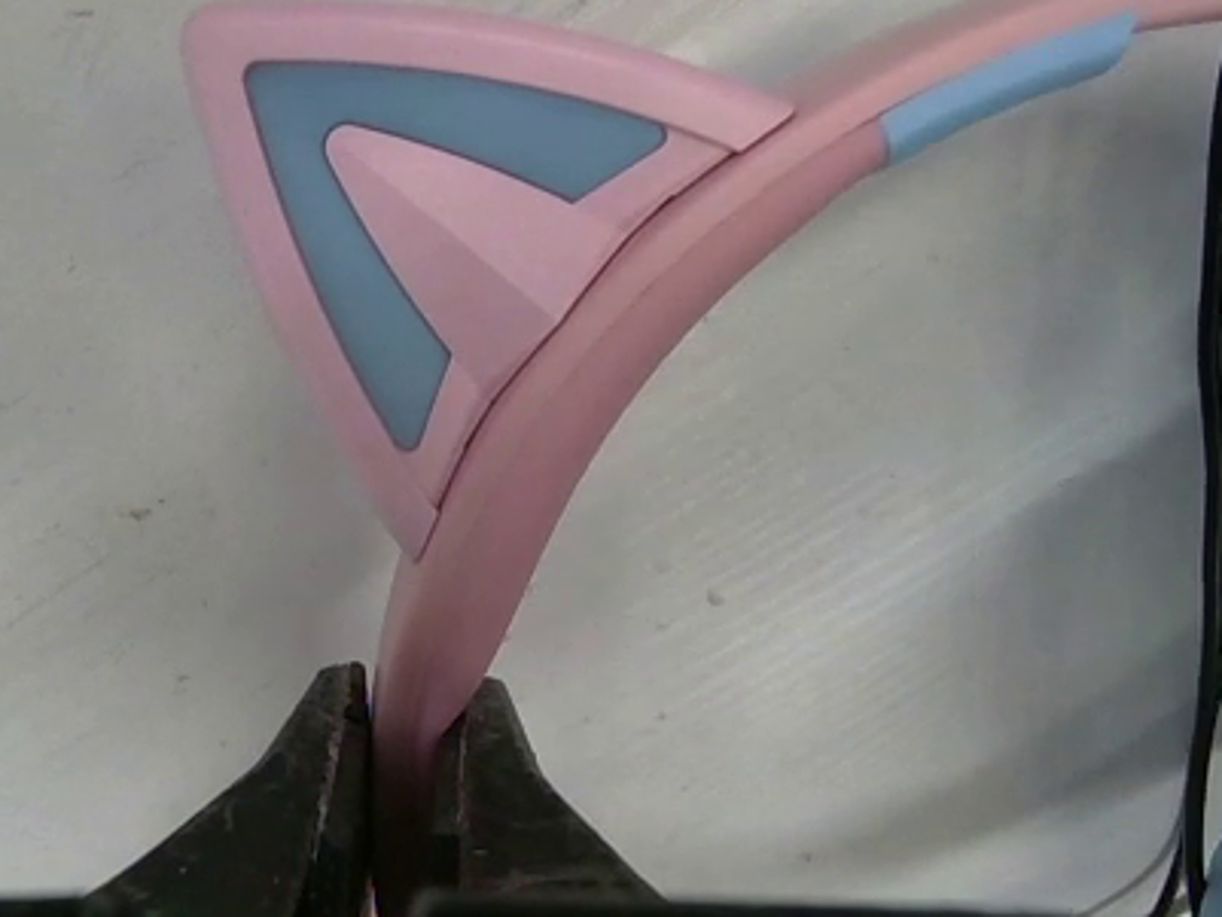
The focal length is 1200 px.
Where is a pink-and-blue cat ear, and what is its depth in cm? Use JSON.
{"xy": [437, 175], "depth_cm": 10.6}
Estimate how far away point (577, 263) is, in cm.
10.8
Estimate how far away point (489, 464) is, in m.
0.11
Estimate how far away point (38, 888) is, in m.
0.20
